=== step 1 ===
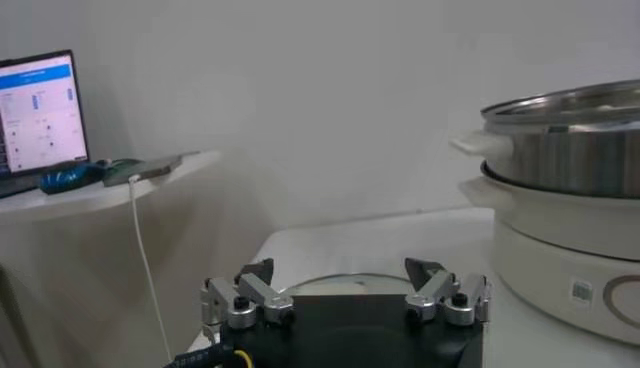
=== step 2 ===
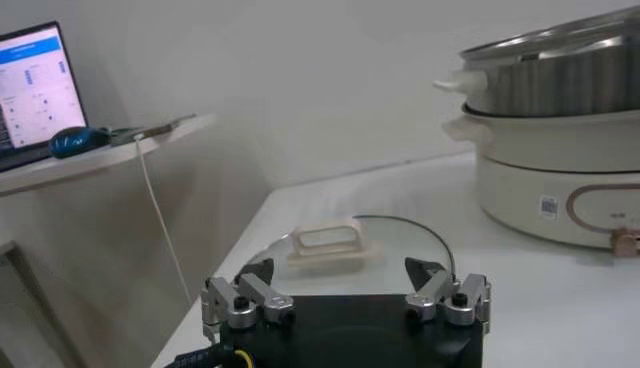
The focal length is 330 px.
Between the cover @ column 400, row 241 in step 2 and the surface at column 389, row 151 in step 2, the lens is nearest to the cover @ column 400, row 241 in step 2.
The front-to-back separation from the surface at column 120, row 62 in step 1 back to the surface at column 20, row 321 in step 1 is 26.0 cm.
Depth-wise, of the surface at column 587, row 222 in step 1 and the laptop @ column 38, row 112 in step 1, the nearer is the surface at column 587, row 222 in step 1.
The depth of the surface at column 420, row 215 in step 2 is 50.6 cm.
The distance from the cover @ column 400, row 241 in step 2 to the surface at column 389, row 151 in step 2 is 34.2 cm.
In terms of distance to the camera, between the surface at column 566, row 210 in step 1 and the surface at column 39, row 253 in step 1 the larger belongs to the surface at column 39, row 253 in step 1.
